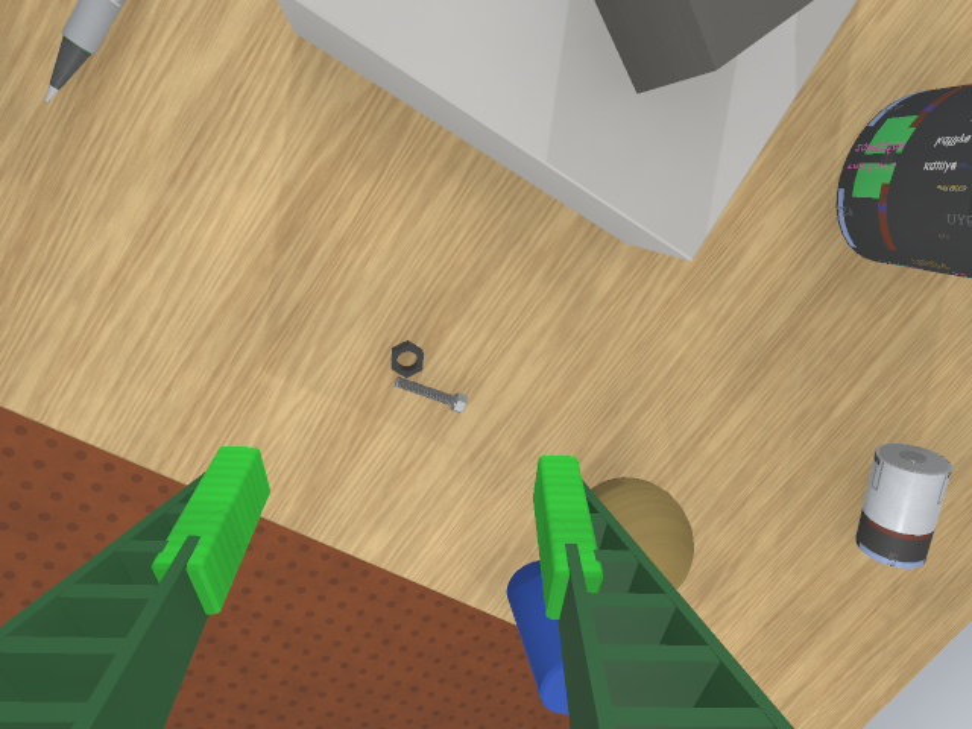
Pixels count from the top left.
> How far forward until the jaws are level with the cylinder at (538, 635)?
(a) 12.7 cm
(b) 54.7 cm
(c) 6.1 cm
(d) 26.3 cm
c
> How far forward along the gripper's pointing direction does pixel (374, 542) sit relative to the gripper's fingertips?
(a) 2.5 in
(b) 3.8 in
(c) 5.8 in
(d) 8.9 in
b
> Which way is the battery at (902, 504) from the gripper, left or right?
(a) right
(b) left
a
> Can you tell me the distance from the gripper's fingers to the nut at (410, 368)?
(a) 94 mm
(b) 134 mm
b
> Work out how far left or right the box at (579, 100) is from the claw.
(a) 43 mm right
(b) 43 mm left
a
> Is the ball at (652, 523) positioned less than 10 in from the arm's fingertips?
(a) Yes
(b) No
a
